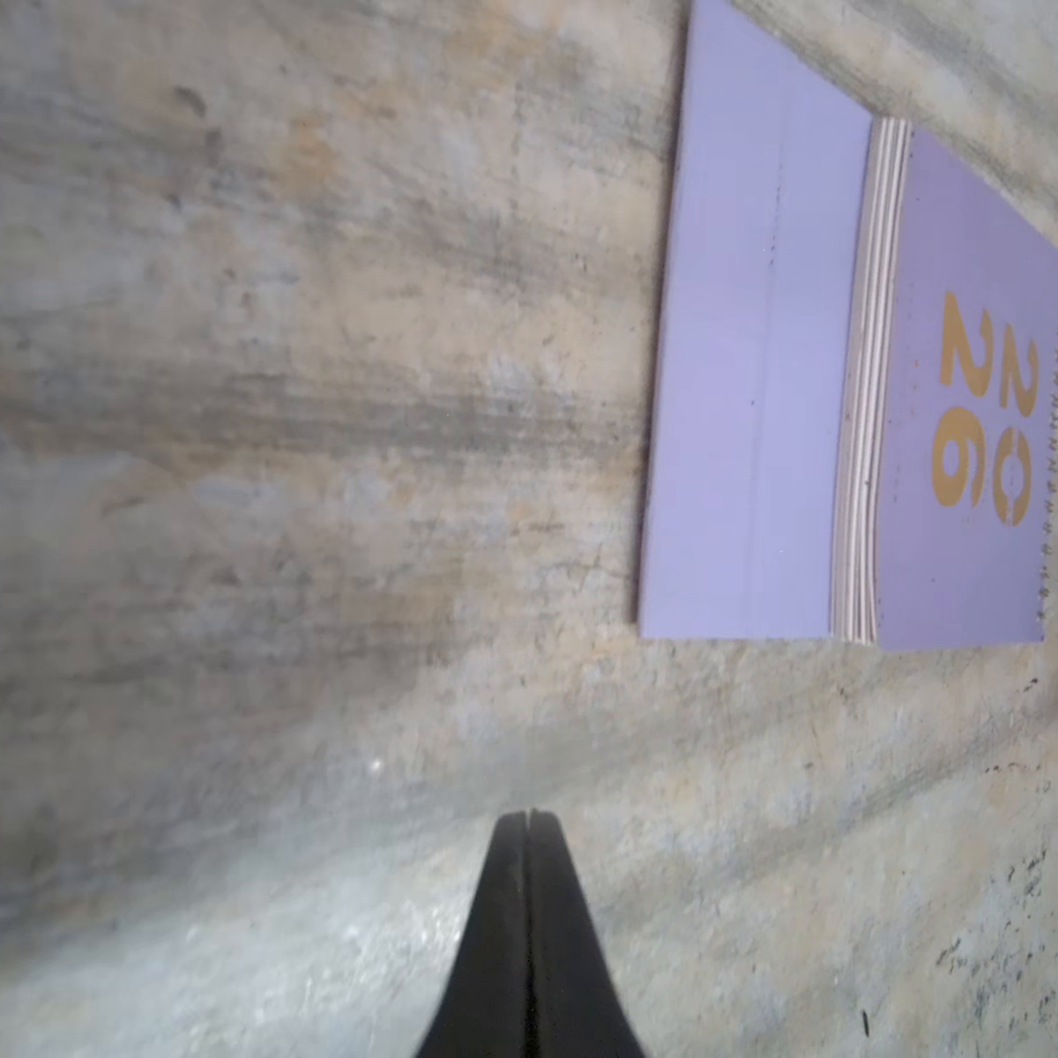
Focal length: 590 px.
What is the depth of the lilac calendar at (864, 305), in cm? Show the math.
Physical span: about 15.4 cm
Edges: (837, 638), (881, 116)
Span in the image = sqrt((881 - 837)^2 + (638 - 116)^2) = 524 px
Depth = focal length * physical span / span in the image = 590 * 15.4 / 524 = 17.3 cm
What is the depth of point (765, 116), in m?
0.162
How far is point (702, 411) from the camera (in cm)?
15.4
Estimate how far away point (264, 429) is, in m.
0.104
